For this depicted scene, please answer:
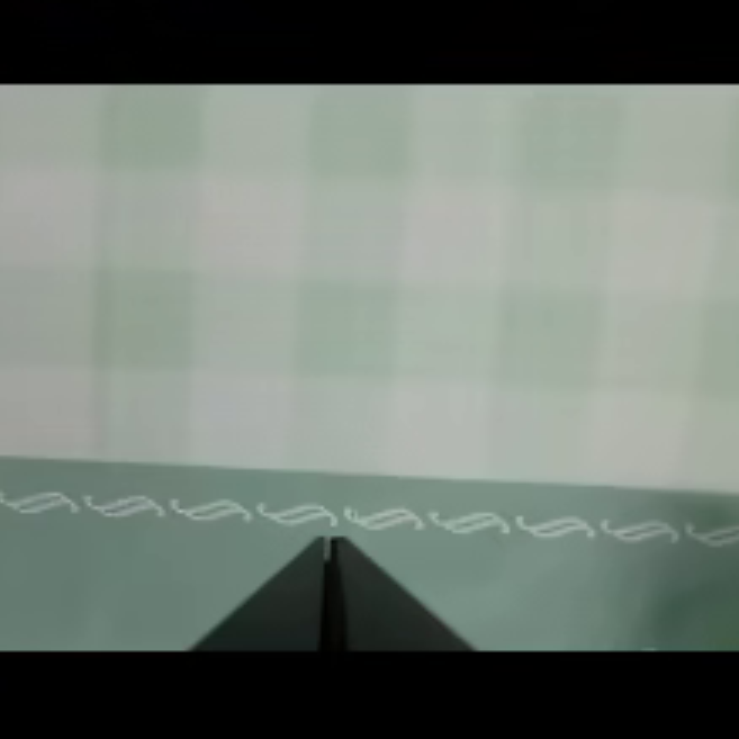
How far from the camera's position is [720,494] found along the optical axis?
337 mm

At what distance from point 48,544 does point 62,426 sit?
0.052 metres

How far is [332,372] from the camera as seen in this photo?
32.2cm

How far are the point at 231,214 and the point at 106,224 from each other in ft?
0.166

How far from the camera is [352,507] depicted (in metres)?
0.328

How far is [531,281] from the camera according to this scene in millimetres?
322

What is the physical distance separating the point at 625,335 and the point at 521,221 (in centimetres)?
6.4

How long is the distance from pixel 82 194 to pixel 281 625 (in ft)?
0.753

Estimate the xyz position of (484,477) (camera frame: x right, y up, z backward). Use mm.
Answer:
(49, -46, -331)

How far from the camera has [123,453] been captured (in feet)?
1.041

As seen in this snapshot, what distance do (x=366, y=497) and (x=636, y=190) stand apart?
167 mm

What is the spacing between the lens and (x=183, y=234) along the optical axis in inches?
12.32

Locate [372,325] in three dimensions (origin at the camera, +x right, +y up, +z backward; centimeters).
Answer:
(0.1, 1.8, -32.1)

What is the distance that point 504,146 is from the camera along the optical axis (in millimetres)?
316

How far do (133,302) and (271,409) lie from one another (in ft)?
0.236

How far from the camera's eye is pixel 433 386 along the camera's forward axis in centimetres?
32.5

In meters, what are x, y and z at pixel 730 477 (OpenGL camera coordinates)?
(0.152, -0.046, -0.336)

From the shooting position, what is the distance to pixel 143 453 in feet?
1.043
